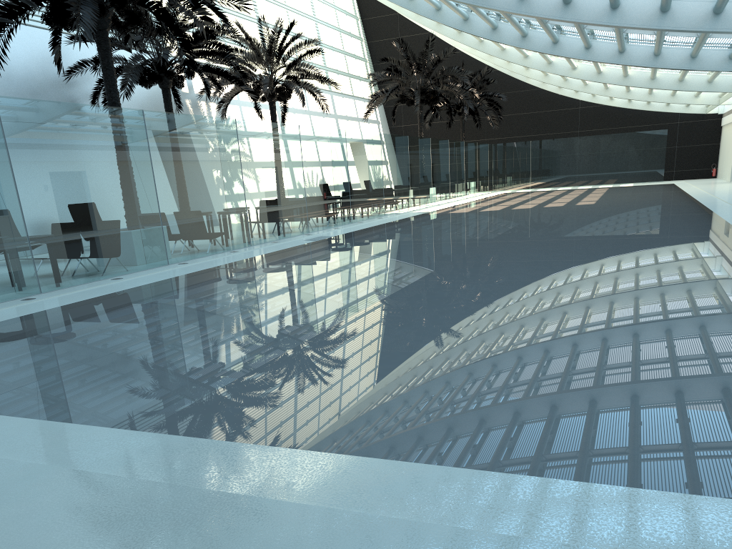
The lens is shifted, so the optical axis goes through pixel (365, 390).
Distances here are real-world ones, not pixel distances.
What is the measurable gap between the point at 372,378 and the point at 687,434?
202cm

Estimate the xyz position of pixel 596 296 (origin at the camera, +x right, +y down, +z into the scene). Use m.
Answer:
(2.42, -0.99, 6.54)

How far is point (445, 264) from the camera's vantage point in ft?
31.2

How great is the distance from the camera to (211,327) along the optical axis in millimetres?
6361

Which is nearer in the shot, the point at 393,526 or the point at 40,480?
the point at 393,526

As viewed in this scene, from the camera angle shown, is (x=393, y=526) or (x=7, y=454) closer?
(x=393, y=526)

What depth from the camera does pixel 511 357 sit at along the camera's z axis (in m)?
4.63

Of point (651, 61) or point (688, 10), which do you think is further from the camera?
point (651, 61)

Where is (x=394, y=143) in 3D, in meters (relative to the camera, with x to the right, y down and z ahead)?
(1.01, -8.65, 21.82)

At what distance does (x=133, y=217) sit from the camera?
10661 millimetres

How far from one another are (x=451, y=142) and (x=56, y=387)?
26932 millimetres

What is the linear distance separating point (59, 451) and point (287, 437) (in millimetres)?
1258

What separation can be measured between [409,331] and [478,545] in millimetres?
3530

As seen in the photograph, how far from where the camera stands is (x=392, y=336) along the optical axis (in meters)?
5.49

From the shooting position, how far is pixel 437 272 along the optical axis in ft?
28.9

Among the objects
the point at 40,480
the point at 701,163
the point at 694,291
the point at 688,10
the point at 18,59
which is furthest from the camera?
the point at 701,163

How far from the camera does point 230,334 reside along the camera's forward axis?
597 cm

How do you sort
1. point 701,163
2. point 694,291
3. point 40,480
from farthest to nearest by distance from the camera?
1. point 701,163
2. point 694,291
3. point 40,480

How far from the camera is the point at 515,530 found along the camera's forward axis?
238 centimetres

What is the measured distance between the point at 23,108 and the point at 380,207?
13.6 metres

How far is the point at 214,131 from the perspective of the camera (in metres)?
12.5

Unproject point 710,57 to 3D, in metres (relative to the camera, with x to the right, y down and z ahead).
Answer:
(9.53, -9.20, 17.23)

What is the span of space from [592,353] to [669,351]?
53 centimetres
